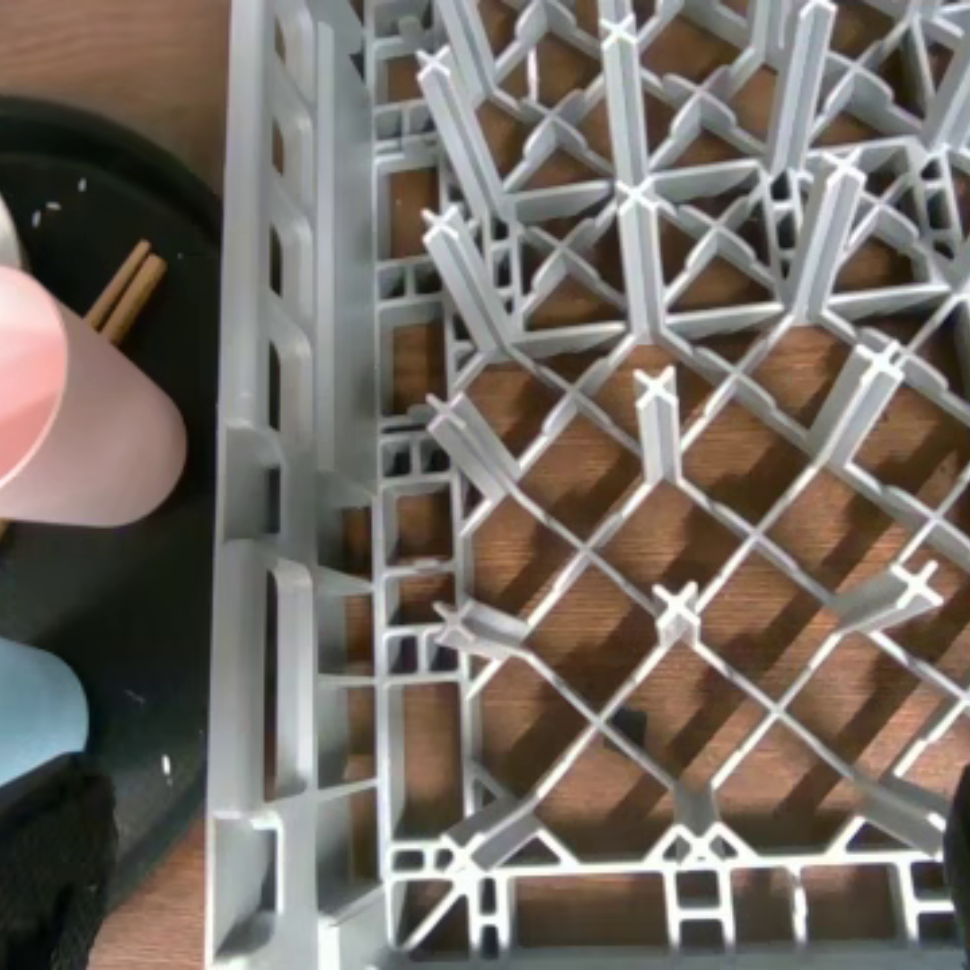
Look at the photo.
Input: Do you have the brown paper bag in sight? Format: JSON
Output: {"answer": false}
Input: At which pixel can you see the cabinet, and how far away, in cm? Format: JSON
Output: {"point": null, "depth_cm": null}
Input: Side offset from my fingertips to the dishwasher rack at (243,405)? Give it in cm. Roughly is fine. Format: JSON Positive means left.
Output: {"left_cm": 7}
